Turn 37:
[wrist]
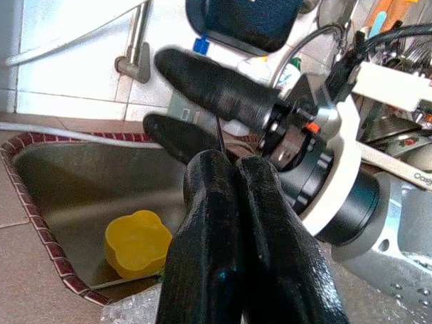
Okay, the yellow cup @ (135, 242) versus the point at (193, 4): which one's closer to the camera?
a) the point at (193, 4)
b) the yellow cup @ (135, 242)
b)
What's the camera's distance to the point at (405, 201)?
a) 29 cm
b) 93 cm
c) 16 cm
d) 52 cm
c)
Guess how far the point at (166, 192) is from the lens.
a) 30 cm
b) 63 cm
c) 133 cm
b)
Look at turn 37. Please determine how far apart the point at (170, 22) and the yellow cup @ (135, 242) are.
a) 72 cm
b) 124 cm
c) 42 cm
c)
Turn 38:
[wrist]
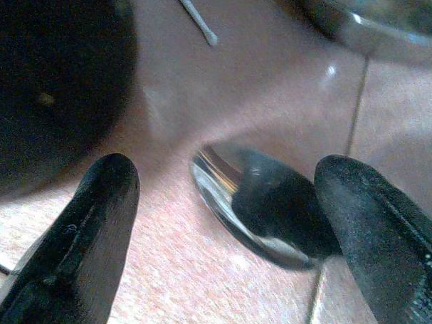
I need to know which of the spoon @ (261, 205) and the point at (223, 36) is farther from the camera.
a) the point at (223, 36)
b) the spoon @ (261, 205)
a)
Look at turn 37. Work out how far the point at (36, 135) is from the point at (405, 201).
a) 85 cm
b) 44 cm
b)
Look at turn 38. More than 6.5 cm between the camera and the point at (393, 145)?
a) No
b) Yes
b)
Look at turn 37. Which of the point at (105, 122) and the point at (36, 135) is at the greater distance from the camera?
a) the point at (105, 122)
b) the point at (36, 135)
a)
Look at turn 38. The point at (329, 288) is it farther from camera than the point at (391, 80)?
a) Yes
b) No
b)
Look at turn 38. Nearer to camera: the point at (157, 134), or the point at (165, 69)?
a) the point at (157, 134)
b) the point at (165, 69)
a)
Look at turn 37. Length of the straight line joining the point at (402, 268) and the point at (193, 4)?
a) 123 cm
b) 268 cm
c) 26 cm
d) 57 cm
d)
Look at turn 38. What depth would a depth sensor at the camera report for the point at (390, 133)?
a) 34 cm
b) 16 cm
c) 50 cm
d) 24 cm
b)
